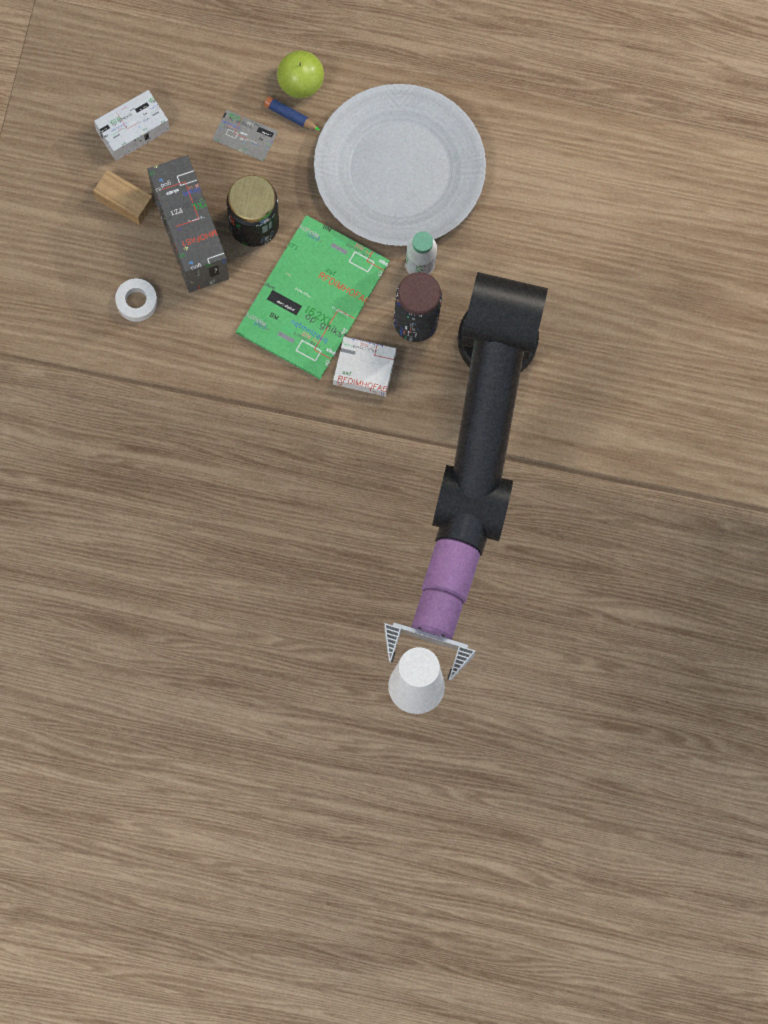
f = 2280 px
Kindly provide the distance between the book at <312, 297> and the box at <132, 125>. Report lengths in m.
approx. 0.38 m
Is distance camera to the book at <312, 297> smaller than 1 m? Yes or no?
no
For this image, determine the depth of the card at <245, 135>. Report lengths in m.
approx. 3.46 m
